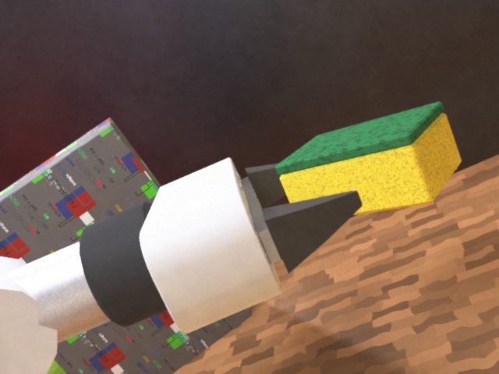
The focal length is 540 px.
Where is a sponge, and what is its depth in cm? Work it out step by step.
Location: (376, 161)
Endpoints: (286, 193), (456, 146)
Size in the image = √((456 - 286)² + (193 - 146)²) = 176 px
Real size ≈ 9.9 cm
Depth = focal length · real size / size in the image = 540 · 9.9 / 176 = 30.4 cm
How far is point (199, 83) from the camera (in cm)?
73.2
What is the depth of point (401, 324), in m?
0.378
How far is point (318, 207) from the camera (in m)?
0.254
